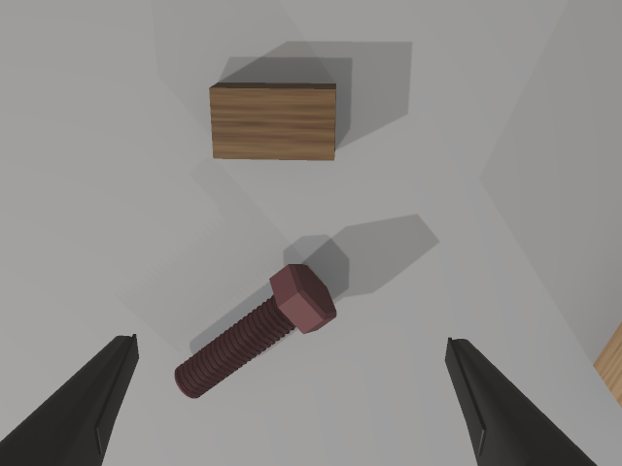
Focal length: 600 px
Operator: distance camera the bolt seen at (259, 329)
Answer in centimeters. Return JSON.
Robot: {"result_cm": 28.7}
Operator: how far away is the block seen at (273, 120) from the camera in this shot
Answer in centimeters. Return JSON.
Robot: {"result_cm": 25.6}
Operator: Depth of the spot at pixel (268, 359) from the viewer, in centimeters? Return JSON.
Robot: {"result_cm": 32.1}
Operator: How far from the block seen at (273, 120) is the bolt seen at (259, 329), in centimeters? Return JSON.
Robot: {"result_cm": 9.9}
Operator: depth from camera for the spot at pixel (247, 184)
Answer in centimeters. Return JSON.
Robot: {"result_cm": 28.6}
Operator: What distance separates the spot at pixel (314, 44) from the camera, in centimeters? Return JSON.
Robot: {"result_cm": 26.1}
Operator: I want to know how far the spot at pixel (306, 62) is from the camera. Answer in centimeters. Return JSON.
Robot: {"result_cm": 26.4}
